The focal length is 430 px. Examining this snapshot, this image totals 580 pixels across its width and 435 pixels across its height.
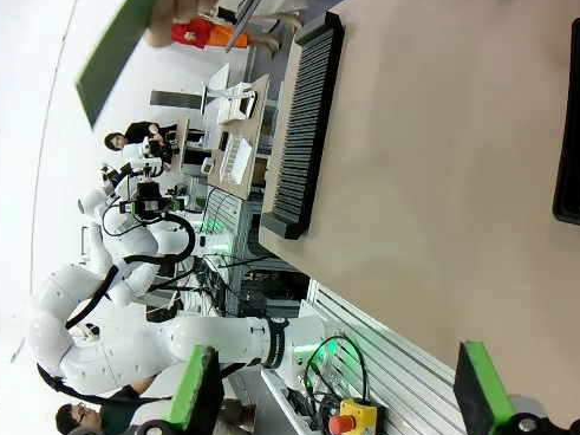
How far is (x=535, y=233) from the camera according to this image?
0.361 meters

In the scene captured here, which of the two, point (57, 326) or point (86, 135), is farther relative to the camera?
point (86, 135)

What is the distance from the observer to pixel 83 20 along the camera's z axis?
4.300 metres

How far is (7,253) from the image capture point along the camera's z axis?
14.654 feet

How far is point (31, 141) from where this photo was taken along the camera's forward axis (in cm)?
437.0

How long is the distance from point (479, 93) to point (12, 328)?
19.117 feet

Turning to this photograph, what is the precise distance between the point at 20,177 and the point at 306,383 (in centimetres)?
483.9

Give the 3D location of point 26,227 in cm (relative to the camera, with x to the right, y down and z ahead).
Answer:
(-325.0, 9.6, 453.9)

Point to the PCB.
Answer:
(123, 32)

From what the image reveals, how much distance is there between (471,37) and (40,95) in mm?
5135

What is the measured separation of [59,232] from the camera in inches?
188.45

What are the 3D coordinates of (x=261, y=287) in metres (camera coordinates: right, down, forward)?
(-0.175, 0.425, 2.553)

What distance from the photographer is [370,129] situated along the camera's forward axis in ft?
2.243

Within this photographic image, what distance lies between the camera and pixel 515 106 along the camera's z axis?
399mm

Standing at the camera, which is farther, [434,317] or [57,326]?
[57,326]

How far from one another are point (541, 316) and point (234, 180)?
1.867 metres

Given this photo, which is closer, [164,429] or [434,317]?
[164,429]

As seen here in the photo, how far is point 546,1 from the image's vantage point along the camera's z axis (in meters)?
0.357
